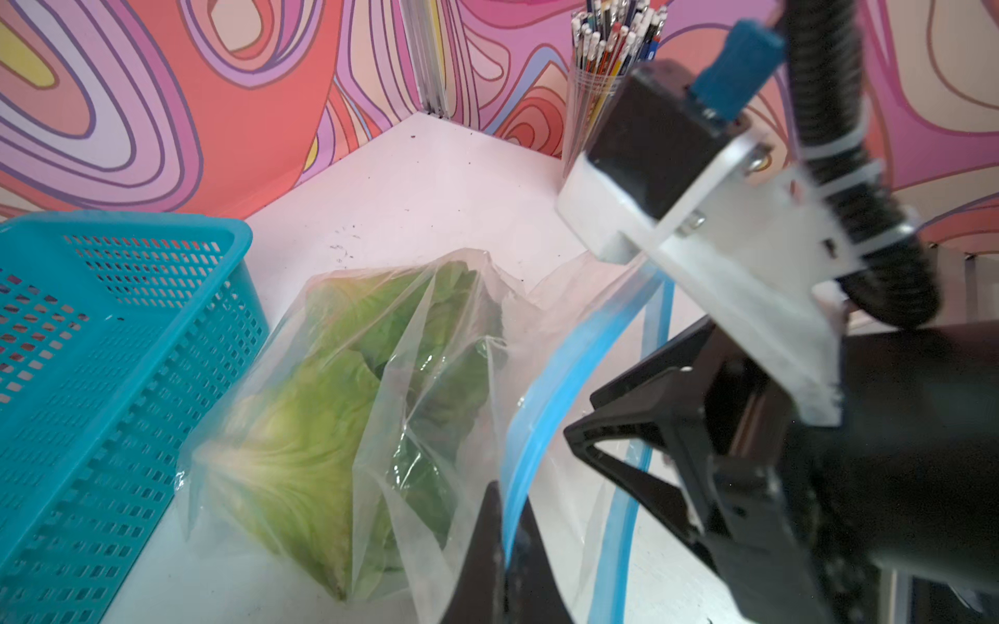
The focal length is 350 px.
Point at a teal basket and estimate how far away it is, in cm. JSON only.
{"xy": [133, 328], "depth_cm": 37.6}
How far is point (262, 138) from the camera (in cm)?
49.2
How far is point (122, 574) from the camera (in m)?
0.239
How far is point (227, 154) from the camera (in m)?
0.469
